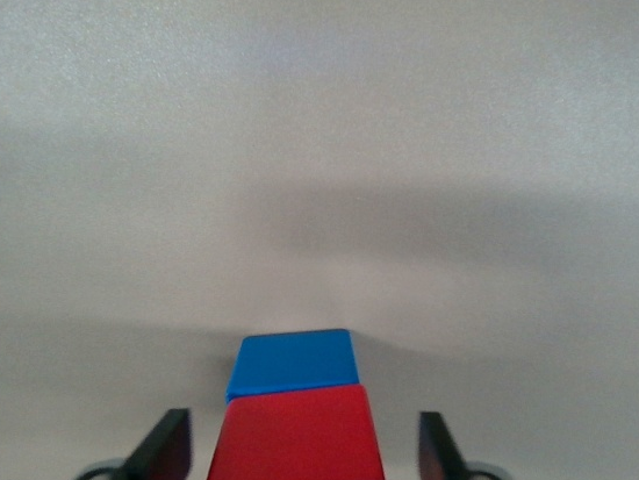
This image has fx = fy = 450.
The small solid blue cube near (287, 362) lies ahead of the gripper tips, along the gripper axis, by 18 millimetres.
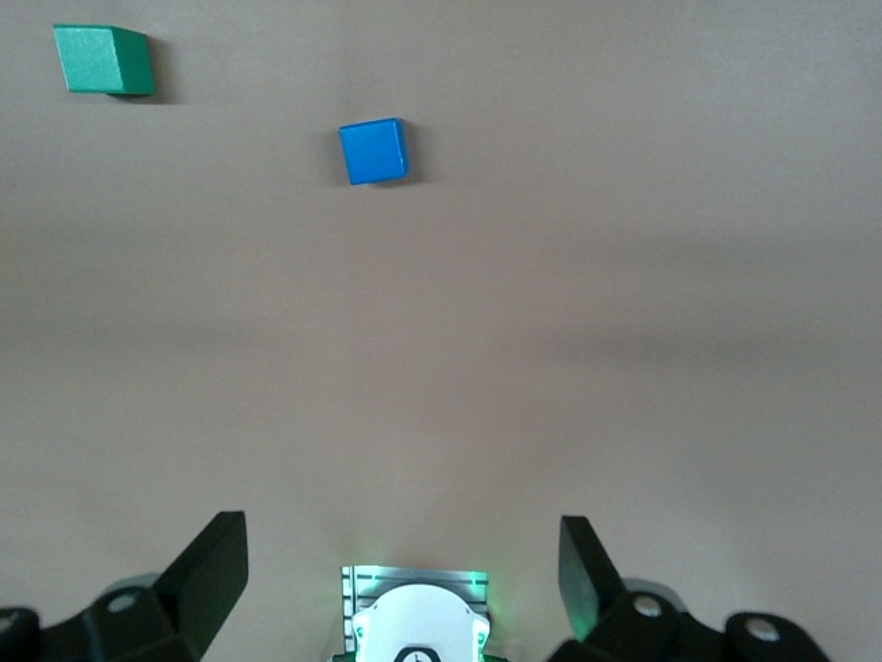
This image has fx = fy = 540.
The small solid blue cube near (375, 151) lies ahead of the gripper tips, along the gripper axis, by 319 millimetres.
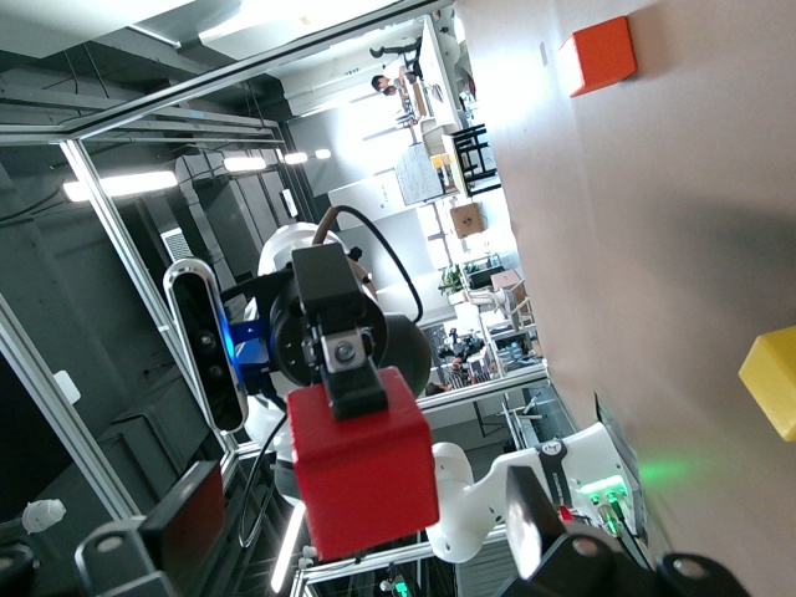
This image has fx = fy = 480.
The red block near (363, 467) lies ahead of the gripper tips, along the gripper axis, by 35 millimetres.
